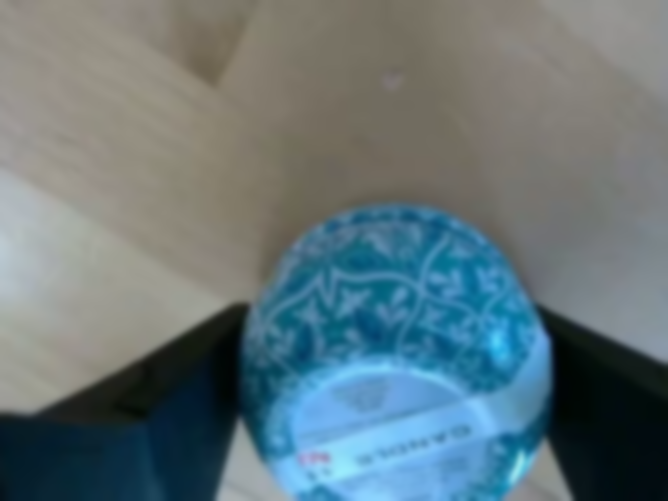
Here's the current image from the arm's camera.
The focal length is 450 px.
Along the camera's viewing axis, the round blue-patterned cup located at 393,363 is 7.2cm out.
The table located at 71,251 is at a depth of 11.8cm.
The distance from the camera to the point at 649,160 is 8.6cm.
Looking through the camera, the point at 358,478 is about 8.3cm away.
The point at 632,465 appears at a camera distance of 6.7cm.
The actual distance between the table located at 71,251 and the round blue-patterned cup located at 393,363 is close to 9.2cm.
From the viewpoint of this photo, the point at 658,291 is 9.9cm away.
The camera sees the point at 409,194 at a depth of 9.7cm.
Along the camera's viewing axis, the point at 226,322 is 9.3cm out.
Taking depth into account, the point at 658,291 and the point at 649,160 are 3.1cm apart.
